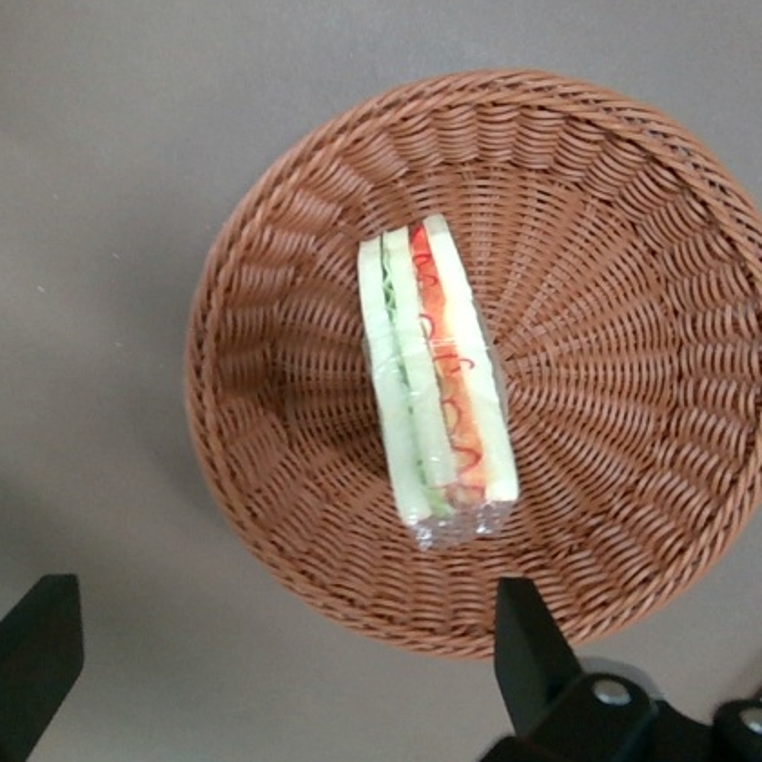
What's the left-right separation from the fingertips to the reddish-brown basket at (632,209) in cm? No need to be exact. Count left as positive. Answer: -16
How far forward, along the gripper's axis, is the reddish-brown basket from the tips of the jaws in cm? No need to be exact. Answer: 21
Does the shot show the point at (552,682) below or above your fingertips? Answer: below
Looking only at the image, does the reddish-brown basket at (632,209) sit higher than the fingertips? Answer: yes
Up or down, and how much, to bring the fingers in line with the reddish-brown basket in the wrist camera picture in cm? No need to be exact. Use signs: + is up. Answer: 10
